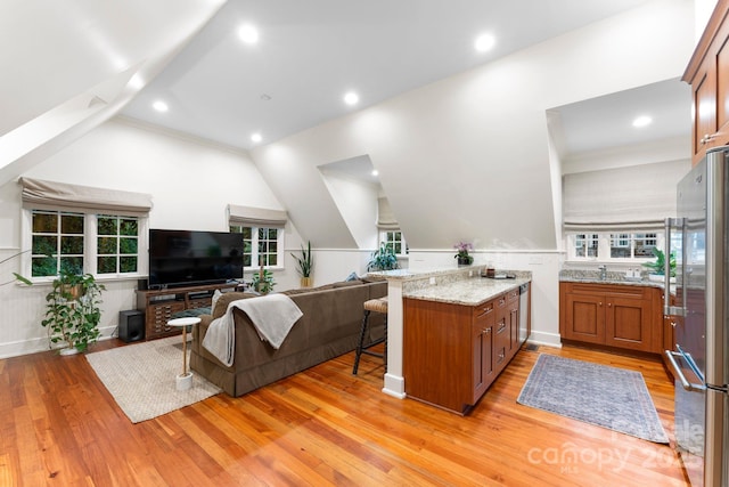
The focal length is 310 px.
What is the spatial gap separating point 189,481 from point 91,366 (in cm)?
259

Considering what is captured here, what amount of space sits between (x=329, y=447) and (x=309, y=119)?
4108mm

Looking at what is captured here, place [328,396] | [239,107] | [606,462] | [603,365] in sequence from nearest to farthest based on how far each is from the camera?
[606,462] < [328,396] < [603,365] < [239,107]

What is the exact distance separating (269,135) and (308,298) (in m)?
3.33

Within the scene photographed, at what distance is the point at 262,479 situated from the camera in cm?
174

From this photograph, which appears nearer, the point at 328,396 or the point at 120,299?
the point at 328,396

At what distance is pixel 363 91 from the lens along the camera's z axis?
3.71 meters

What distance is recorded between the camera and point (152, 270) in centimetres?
450

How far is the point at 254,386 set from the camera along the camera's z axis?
9.10ft

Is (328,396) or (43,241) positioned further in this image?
(43,241)

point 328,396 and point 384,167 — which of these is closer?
point 328,396

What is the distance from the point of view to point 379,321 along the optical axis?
418cm

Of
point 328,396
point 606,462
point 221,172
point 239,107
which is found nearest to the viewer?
point 606,462

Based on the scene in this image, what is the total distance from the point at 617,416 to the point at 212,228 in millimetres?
5956

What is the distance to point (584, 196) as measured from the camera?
456 centimetres

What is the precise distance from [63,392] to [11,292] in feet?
6.48

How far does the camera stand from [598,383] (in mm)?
2943

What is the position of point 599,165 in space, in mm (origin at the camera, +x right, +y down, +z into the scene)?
(3416, -1125, 4441)

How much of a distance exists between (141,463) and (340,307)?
2118 millimetres

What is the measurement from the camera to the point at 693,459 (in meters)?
1.54

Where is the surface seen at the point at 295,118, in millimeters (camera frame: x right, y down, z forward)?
(-1014, -1844, 4500)

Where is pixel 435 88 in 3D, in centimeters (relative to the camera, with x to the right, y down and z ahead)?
(82, -178, 352)

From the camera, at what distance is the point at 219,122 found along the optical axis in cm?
472
